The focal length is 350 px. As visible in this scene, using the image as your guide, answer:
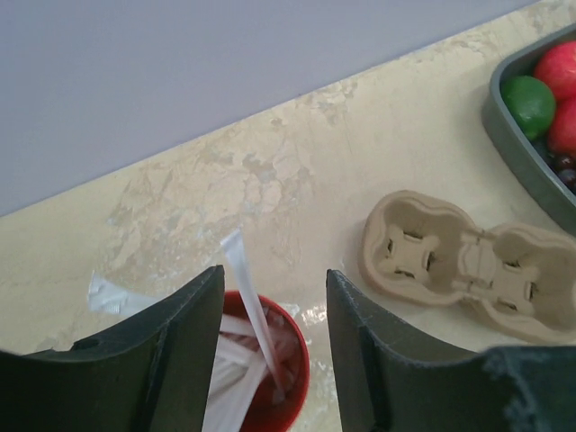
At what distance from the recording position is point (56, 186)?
41.8 cm

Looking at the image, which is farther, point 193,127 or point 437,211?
point 193,127

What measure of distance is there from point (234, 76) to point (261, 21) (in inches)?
2.69

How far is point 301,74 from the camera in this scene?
0.438 metres

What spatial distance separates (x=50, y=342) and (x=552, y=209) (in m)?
0.580

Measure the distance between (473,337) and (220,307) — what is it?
0.341 metres

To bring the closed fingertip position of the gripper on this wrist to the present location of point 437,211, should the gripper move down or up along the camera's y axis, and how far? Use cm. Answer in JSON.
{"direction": "up", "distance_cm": 3.2}

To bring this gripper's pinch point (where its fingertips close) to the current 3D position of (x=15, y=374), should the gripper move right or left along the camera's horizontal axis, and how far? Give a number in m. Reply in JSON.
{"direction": "left", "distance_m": 0.023}

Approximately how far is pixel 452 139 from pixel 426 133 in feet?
0.112

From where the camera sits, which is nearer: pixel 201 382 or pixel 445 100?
pixel 201 382

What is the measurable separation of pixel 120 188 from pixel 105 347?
409mm

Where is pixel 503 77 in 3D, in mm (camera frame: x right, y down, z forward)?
(252, -169, 416)

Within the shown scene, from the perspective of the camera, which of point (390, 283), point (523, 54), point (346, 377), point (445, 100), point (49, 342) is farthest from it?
point (445, 100)

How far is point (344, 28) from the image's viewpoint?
0.403 m

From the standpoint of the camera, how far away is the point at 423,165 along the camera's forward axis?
17.36 inches

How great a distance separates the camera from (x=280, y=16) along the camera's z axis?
0.349 m

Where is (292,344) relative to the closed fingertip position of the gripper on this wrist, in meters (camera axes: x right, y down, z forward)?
(0.007, 0.071, 0.118)

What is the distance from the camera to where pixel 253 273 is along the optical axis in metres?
0.399

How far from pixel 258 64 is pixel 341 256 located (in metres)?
0.237

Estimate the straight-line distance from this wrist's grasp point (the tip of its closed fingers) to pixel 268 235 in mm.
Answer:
265

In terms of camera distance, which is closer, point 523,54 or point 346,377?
point 346,377

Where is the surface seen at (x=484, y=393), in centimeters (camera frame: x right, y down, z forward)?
(2.0, 1.8, 3.6)

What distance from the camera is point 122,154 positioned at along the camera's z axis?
1.378ft

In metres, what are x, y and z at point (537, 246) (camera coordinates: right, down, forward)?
(0.238, 0.027, 0.338)

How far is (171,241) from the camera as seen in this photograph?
16.14 inches

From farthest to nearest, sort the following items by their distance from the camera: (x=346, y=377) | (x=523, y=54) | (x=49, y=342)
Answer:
(x=523, y=54) → (x=49, y=342) → (x=346, y=377)

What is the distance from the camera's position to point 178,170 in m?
0.438
